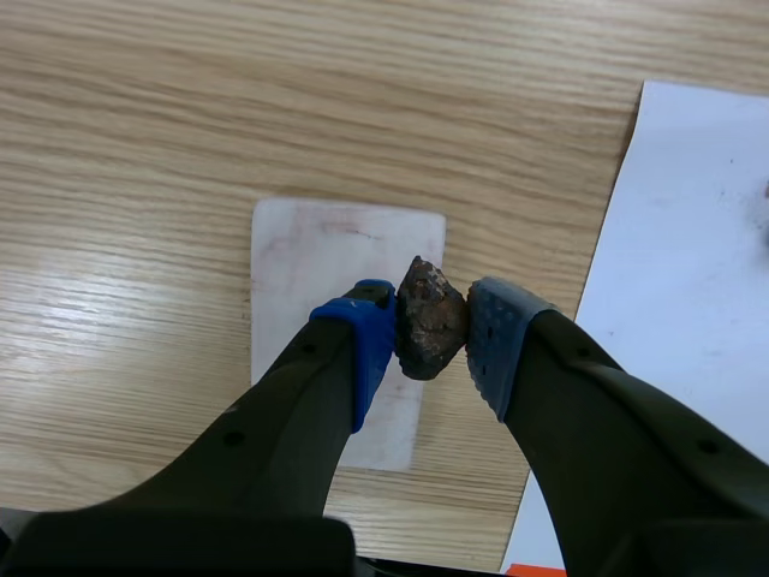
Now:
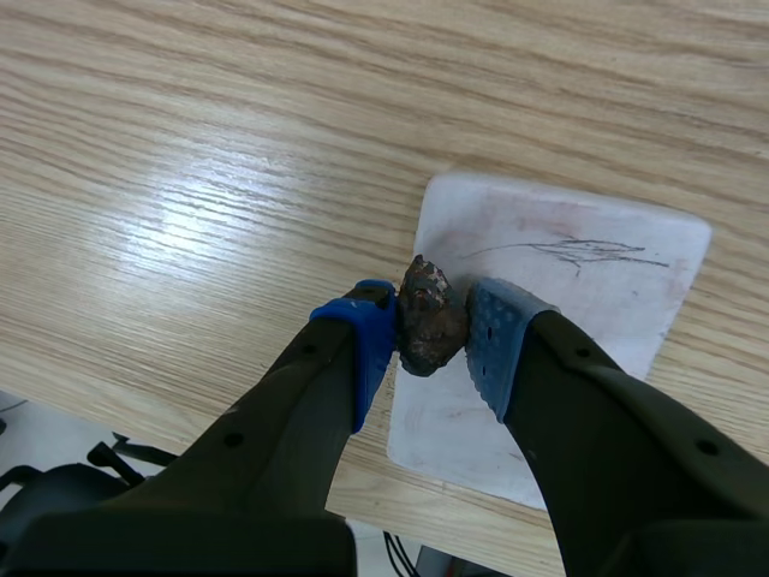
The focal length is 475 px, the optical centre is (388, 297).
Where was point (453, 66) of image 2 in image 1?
[265, 124]
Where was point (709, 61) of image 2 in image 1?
[423, 116]
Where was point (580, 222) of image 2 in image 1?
[362, 221]
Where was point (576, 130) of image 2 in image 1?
[354, 163]
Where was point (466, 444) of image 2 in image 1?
hidden
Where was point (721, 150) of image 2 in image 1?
[445, 170]
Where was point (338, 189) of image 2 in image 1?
[190, 220]
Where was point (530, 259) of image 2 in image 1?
[333, 251]
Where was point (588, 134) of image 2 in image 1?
[362, 165]
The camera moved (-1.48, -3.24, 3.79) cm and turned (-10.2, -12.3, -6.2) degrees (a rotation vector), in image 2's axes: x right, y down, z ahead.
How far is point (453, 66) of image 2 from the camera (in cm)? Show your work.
Match in image 1: (265, 124)
Lens distortion: small
With the camera's turn undone = (265, 124) rotated by (10.2, 12.3, 6.2) degrees = (389, 19)
Disparity in x = 389 - 453 = -64 px
Pixels from centre = 389 - 388 = 1 px
Depth = (focal length · move right - pixels from centre · move ahead) / disparity = (475 · (-1.48) - 1 · 3.79) / (-64) = (-703 - 3.79) / (-64) = -706.79 / (-64) = 11.0 cm
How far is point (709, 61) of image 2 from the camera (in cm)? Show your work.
Match in image 1: (423, 116)
Lens distortion: small
With the camera's turn undone = (423, 116) rotated by (10.2, 12.3, 6.2) degrees = (565, 11)
Disparity in x = 565 - 709 = -144 px
Pixels from centre = 565 - 388 = 177 px
Depth = (focal length · move right - pixels from centre · move ahead) / disparity = (475 · (-1.48) - 177 · 3.79) / (-144) = (-703 - 670.83) / (-144) = -1373.83 / (-144) = 9.5 cm
